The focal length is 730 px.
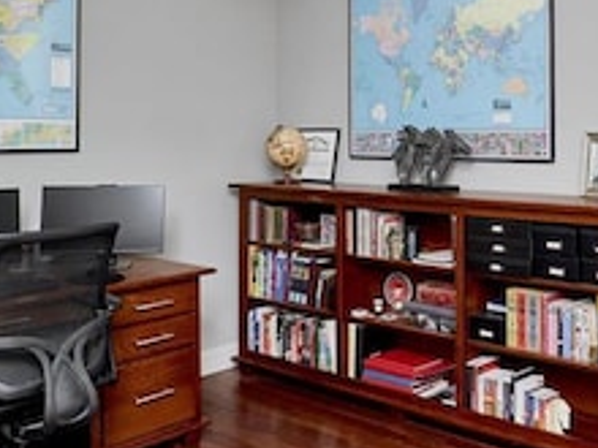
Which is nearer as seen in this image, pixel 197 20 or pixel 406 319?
pixel 406 319

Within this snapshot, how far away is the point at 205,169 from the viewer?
4.30m

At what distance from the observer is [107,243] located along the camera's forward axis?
2.69 metres

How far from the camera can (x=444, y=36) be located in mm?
3530

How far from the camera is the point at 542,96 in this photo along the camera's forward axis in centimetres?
315

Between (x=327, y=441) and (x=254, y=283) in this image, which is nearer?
(x=327, y=441)

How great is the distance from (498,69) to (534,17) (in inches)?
12.0

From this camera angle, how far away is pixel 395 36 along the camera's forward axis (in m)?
3.77

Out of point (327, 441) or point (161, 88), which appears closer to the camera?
point (327, 441)

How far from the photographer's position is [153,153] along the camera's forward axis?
4.10 m

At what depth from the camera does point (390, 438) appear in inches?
131

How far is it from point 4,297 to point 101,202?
3.75 ft

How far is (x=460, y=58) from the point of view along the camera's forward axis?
348cm

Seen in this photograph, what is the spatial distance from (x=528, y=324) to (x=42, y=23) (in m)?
2.61

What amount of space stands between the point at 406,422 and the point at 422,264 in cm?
73

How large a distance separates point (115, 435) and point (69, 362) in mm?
731

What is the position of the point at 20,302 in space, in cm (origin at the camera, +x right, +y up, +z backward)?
(-83, -23, -259)

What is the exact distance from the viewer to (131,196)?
3.68m

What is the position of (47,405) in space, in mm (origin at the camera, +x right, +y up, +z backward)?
(-735, -546, -2576)

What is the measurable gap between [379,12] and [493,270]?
1621 mm

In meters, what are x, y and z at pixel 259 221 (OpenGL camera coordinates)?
(-0.18, 0.03, -4.27)
